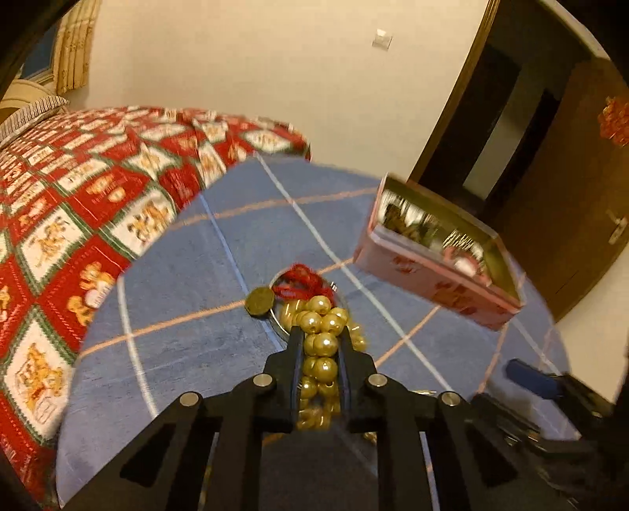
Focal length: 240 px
[request] How far back from the lens is pixel (208,262), in centimeters?
[reply] 16.9
[request] From this vantage point, how far off is pixel (513,318), in centimeters?
[reply] 24.3
[request] How far apart are pixel (513,318) and pixel (318,218) in real space, point to point, in centimeters?
[reply] 29.0
[request] How far from the camera would you say pixel (318,218) is, in centimeters?
[reply] 25.0
[request] From this vantage point, how far off is pixel (376,109), in centimeters?
[reply] 105.0
[request] Where along the depth axis is pixel (247,92), counting from the camera, in centimeters?
[reply] 109.9
